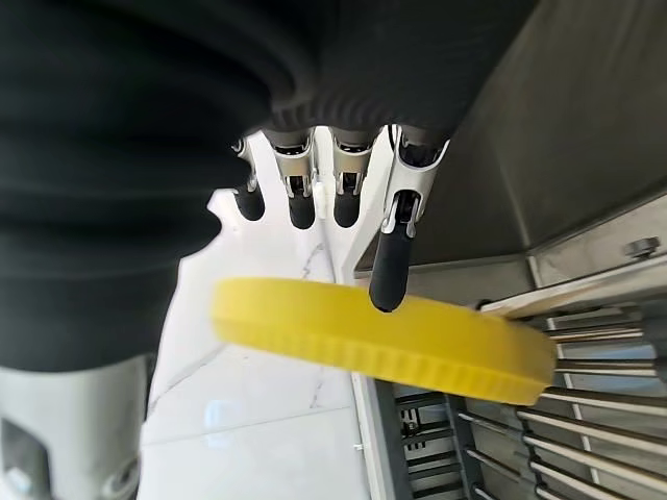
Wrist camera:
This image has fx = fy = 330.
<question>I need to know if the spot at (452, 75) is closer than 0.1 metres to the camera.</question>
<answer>yes</answer>
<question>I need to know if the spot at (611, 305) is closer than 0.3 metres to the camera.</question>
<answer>yes</answer>
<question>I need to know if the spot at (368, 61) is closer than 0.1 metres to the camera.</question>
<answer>yes</answer>
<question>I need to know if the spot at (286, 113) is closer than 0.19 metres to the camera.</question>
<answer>yes</answer>
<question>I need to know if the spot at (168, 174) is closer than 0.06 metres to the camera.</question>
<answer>yes</answer>
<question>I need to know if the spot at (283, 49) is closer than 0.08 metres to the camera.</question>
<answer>yes</answer>
